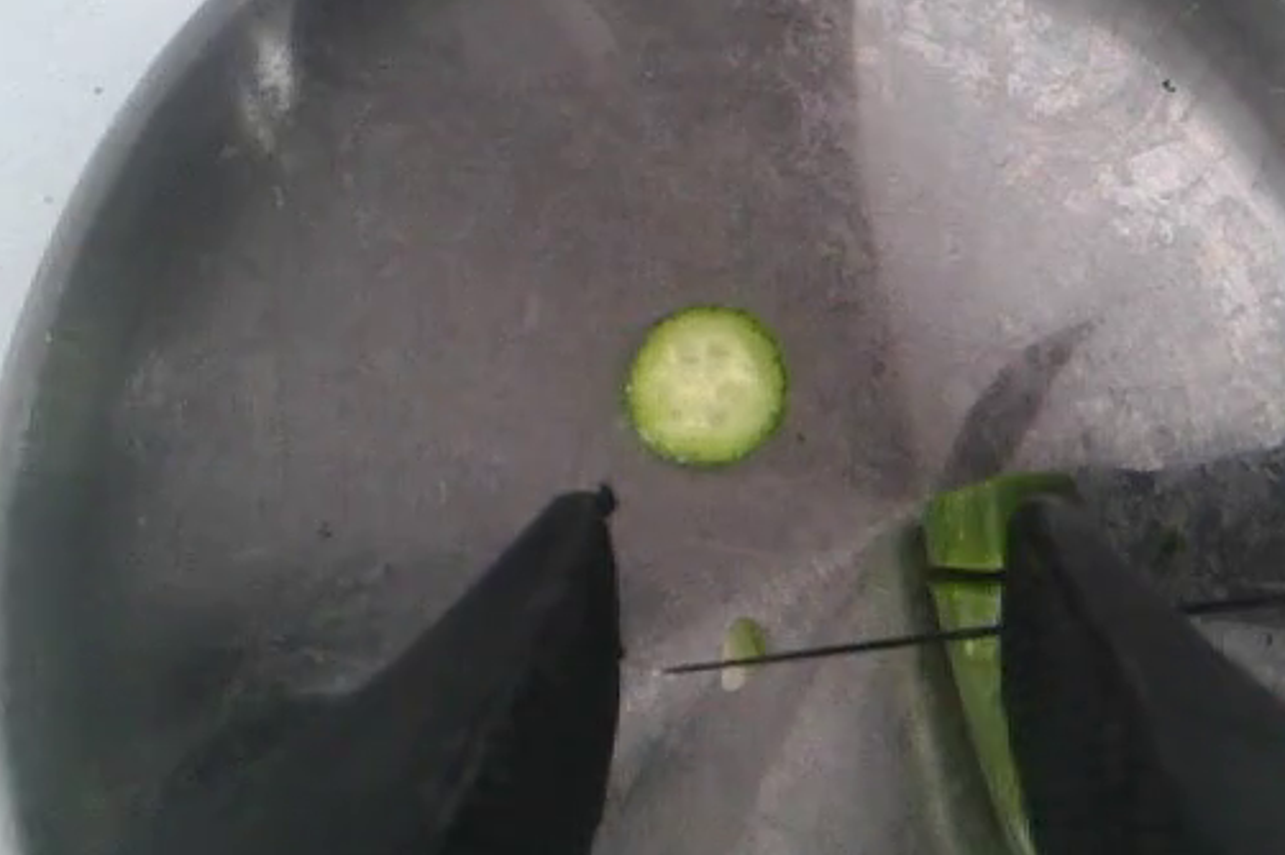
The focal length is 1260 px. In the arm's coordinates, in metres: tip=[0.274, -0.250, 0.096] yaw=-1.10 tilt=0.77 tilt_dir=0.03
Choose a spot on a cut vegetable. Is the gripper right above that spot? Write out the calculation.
Cut vegetable: at (707, 372)
Going straight down, the gripper lands at: (623, 612)
Error right in the picture ≈ 0.006 m
Error up in the picture ≈ 0.033 m
Picture right, in the arm's axes = (cos(yaw), sin(yaw)) = (cos(-1.10), sin(-1.10)) = (0.454, -0.891)
Picture up, in the arm's axes = (-sin(yaw), cos(yaw)) = (0.891, 0.454)
Move = error right * picture right + error up * picture up = 0.006 * (0.454, -0.891) + 0.033 * (0.891, 0.454) = (0.032, 0.010) m
Goal = tip + move = (0.274, -0.250) + (0.032, 0.010) = (0.306, -0.240) m
Length of the move = sqrt(0.032^2 + 0.010^2) = 0.034 m
Lined up (within 0.02 m)? 0.034 >= 0.02, so no
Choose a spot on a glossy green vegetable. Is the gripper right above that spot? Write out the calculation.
Glossy green vegetable: at (963, 523)
Going straight down, the gripper lands at: (623, 612)
Error right in the picture ≈ 0.051 m
Error up in the picture ≈ 0.014 m
Picture right, in the arm's axes = (cos(yaw), sin(yaw)) = (cos(-1.10), sin(-1.10)) = (0.454, -0.891)
Picture up, in the arm's axes = (-sin(yaw), cos(yaw)) = (0.891, 0.454)
Move = error right * picture right + error up * picture up = 0.051 * (0.454, -0.891) + 0.014 * (0.891, 0.454) = (0.036, -0.039) m
Goal = tip + move = (0.274, -0.250) + (0.036, -0.039) = (0.310, -0.289) m
Length of the move = sqrt(0.036^2 + (-0.039)^2) = 0.053 m
Lined up (within 0.02 m)? 0.053 >= 0.02, so no
